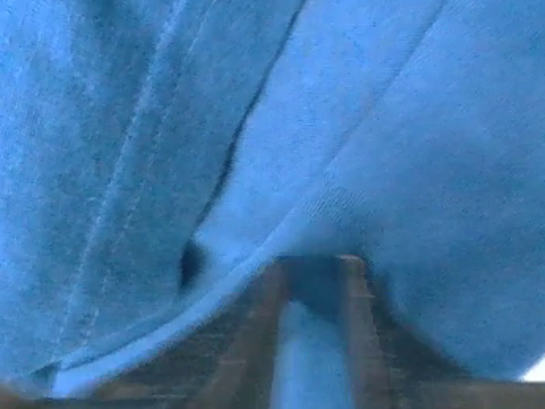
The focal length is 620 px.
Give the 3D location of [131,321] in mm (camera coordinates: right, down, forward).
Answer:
(-33, 28, 152)

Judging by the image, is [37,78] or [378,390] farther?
[37,78]

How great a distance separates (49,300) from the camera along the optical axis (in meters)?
0.131

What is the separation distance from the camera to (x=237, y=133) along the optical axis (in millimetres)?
137

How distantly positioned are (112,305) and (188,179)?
0.034 meters

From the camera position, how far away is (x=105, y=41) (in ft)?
0.367

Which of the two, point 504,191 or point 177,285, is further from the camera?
point 177,285

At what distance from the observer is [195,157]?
0.444 feet

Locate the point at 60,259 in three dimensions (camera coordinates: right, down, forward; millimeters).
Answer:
(-41, 11, 127)

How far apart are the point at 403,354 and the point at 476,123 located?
56 mm

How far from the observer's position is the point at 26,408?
4.2cm

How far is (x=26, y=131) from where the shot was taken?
11.4cm

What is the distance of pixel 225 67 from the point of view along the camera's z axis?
4.97 inches

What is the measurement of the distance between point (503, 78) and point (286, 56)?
0.044 metres

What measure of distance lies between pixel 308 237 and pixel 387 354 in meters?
0.053

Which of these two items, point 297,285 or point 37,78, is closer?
point 37,78

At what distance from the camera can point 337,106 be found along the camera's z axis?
5.09 inches

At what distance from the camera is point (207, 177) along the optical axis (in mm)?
140

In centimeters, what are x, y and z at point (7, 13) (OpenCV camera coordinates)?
(-4.4, -3.2, 10.9)

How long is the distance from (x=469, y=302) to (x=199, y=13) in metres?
0.085

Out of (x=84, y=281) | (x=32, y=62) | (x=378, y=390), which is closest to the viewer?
(x=378, y=390)

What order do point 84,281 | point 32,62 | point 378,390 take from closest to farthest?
1. point 378,390
2. point 32,62
3. point 84,281
